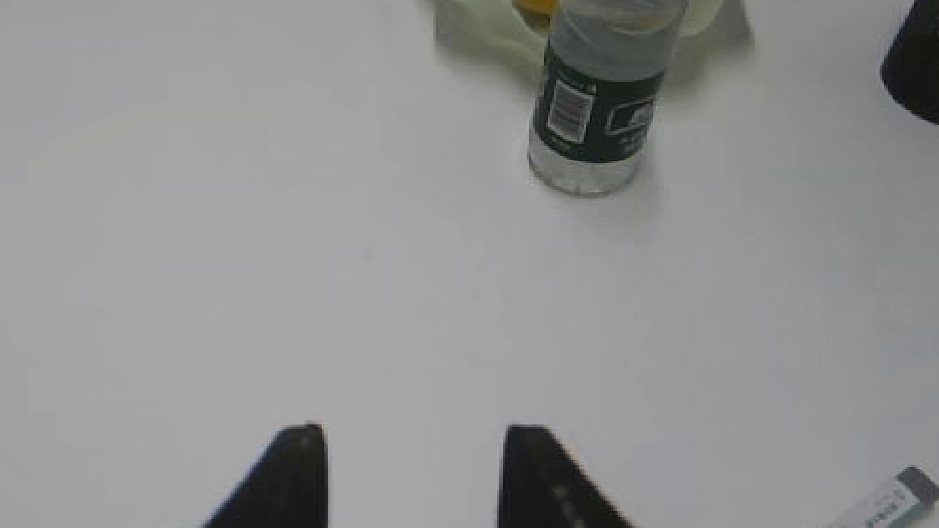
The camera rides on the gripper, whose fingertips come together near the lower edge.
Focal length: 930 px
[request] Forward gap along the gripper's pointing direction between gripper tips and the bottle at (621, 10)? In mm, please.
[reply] 319 millimeters
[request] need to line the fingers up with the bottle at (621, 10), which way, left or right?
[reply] right
